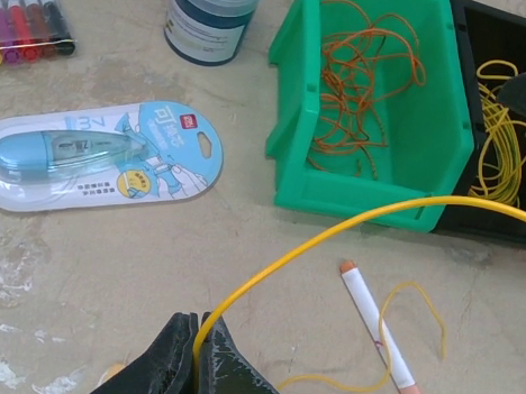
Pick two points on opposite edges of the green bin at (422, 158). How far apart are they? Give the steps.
Physical span ≈ 12.9 cm
Edge pixels: (279, 92), (463, 92)
Apparent span = 463 - 279 = 184 px
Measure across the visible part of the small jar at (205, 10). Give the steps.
Physical span ≈ 5.9 cm
Edge pixels: (169, 4), (250, 19)
Apparent span = √((250 - 169)² + (19 - 4)²) = 82 px
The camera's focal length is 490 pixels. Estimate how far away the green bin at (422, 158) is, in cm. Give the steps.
Distance from the camera = focal length × physical span / apparent span = 490 × 12.9 / 184 = 34.4 cm
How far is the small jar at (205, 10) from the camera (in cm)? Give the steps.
Distance from the camera = focal length × physical span / apparent span = 490 × 5.9 / 82 = 35.3 cm
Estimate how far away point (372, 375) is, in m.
0.32
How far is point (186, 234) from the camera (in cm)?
32.6
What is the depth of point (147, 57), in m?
0.37
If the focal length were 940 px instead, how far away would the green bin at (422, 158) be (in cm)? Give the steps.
Distance from the camera = focal length × physical span / apparent span = 940 × 12.9 / 184 = 65.9 cm
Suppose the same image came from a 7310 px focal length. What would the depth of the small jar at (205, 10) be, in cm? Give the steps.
Distance from the camera = focal length × physical span / apparent span = 7310 × 5.9 / 82 = 526.0 cm
